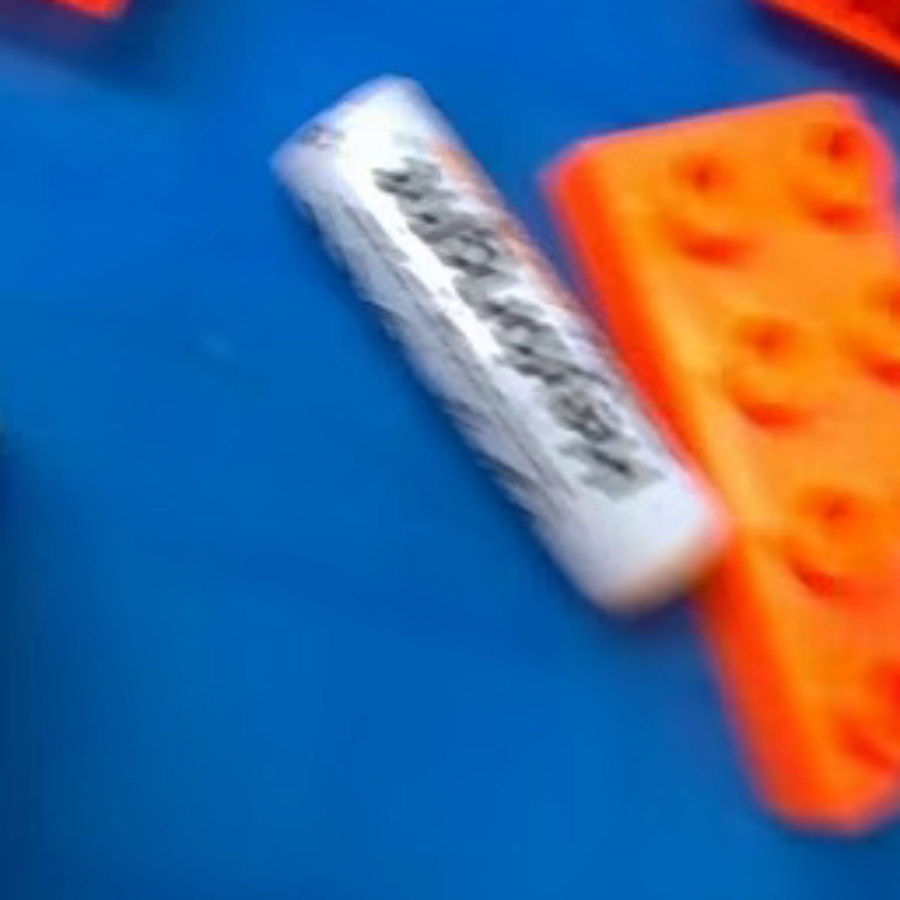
Q: From the camera, how far is the silver battery (m)?
A: Roughly 0.109 meters.
Q: gripper aperture needed for the silver battery (m)?
A: Roughly 0.014 meters.
Q: How long is the silver battery in reality (m)?
A: Roughly 0.048 meters.
